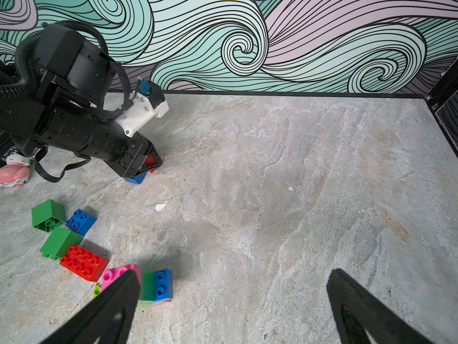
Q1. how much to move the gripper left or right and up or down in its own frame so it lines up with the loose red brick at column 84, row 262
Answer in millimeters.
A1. The gripper should go 230 mm left and 169 mm down.

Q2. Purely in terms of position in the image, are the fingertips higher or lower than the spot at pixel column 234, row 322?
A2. In the image, the fingertips appear higher than the spot at pixel column 234, row 322.

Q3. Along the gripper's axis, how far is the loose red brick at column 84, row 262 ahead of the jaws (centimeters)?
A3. 14.7 cm in the pointing direction.

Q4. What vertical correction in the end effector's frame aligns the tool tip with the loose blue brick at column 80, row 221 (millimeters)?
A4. It's 139 mm down.

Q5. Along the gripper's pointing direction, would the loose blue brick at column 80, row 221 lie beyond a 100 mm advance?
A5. yes

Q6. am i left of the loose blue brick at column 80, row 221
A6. no

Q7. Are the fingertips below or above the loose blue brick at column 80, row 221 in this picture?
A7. In the picture, the fingertips are below the loose blue brick at column 80, row 221.

